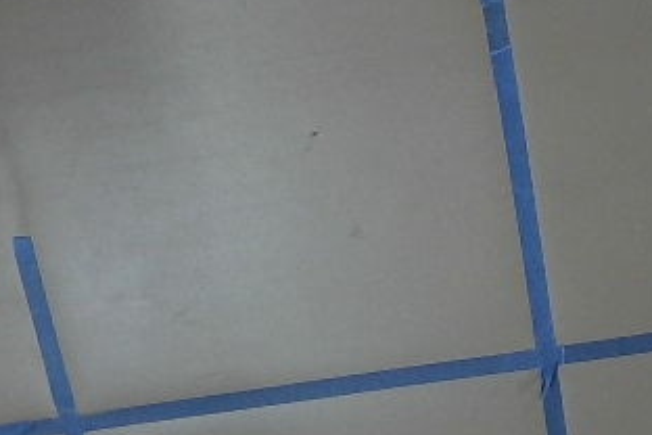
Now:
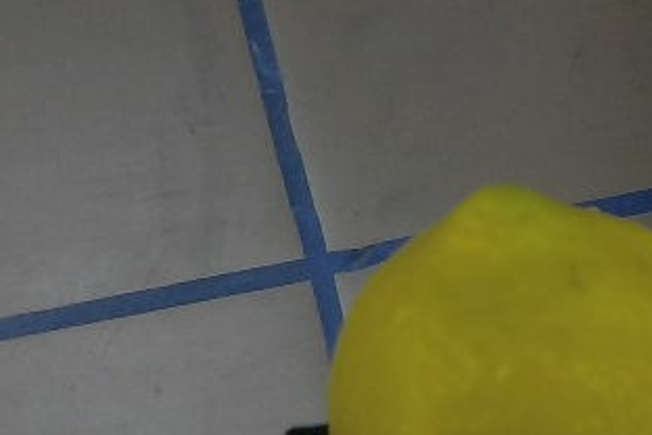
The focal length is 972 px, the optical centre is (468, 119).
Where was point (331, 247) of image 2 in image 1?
out of view
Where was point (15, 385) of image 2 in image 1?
out of view
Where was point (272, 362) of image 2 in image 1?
out of view
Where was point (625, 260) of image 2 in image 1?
out of view
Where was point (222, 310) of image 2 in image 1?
out of view
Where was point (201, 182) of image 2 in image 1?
out of view
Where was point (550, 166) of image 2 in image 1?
out of view
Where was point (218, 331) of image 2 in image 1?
out of view
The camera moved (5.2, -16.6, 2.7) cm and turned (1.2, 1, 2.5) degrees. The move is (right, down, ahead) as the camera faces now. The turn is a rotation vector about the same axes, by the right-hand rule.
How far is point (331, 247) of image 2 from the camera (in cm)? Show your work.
In image 1: out of view, so can't triangulate
Depth ≈ 40.9 cm
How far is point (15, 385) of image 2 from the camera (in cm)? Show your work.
In image 1: out of view, so can't triangulate
Depth ≈ 42.1 cm
